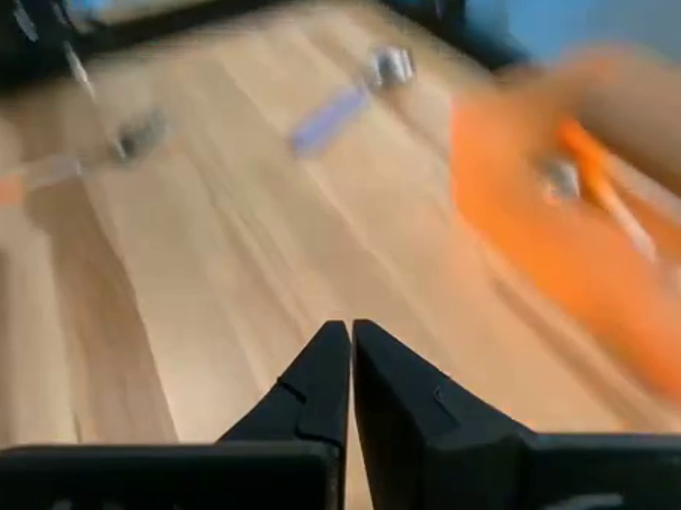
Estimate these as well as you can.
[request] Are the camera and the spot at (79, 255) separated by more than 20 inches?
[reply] no
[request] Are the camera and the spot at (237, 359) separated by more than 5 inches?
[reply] yes
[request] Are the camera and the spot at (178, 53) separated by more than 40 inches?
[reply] no
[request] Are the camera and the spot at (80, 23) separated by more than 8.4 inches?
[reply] yes
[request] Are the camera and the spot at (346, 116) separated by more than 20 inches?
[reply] no
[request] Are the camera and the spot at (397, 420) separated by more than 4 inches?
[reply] no
